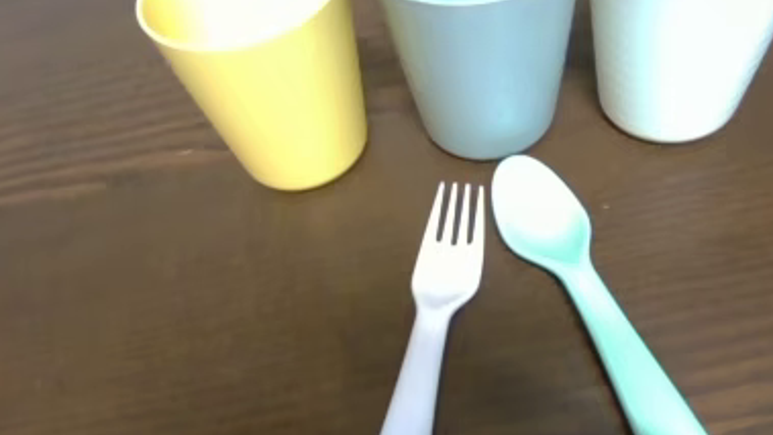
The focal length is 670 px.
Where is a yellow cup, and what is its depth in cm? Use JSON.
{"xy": [243, 3], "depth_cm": 26.6}
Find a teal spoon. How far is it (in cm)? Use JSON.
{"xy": [543, 221], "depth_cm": 25.3}
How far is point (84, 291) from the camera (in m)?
0.274
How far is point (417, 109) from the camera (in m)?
0.307
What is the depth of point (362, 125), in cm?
28.4
